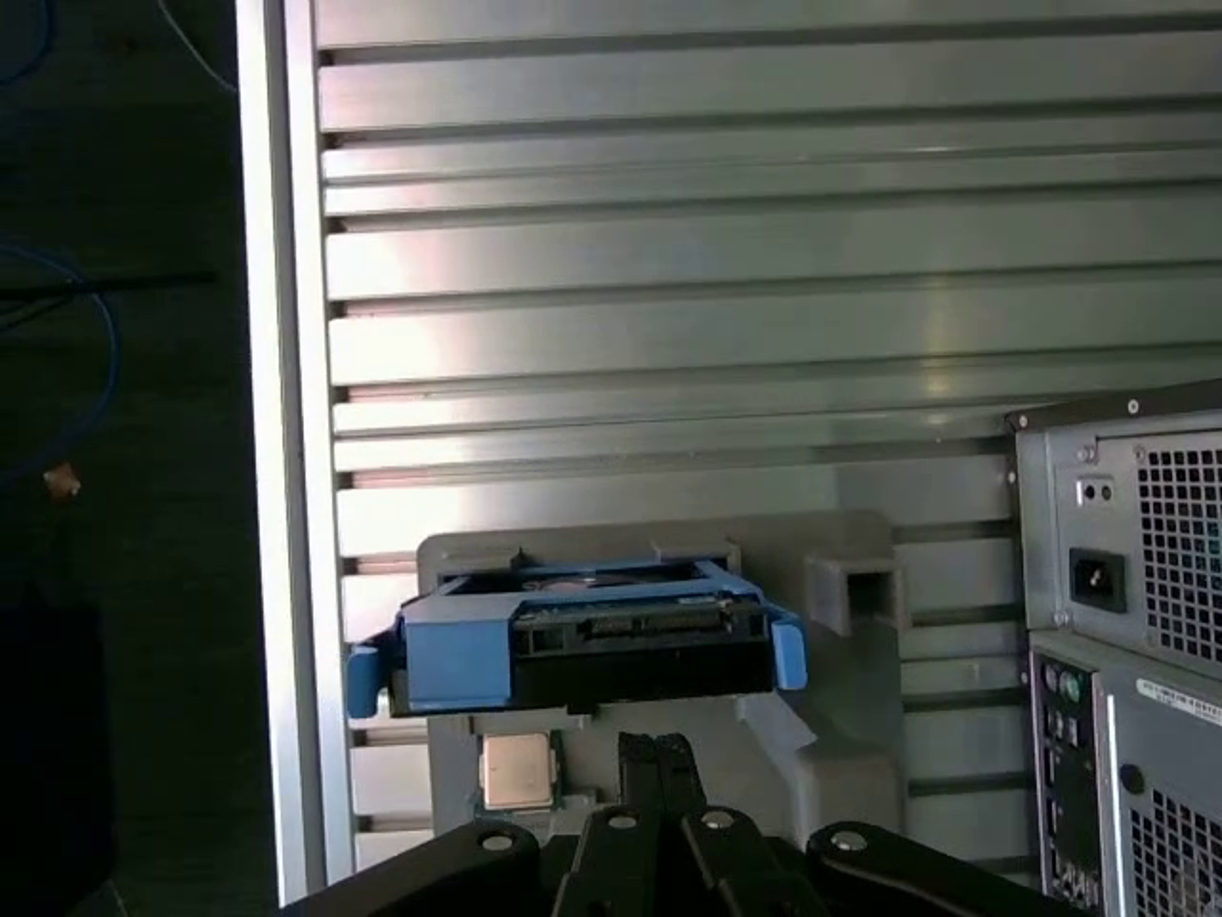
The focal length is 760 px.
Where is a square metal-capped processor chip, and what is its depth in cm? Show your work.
Location: (516, 763)
Edge pixels: (480, 771), (554, 771)
Size in pixels = 554 - 480 = 74 px
True size ~ 3.3 cm
Distance from the camera = focal length * true size / size in pixels = 760 * 3.3 / 74 = 33.9 cm
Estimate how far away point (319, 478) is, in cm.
34.8
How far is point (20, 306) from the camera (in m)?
1.132
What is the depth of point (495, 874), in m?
0.101
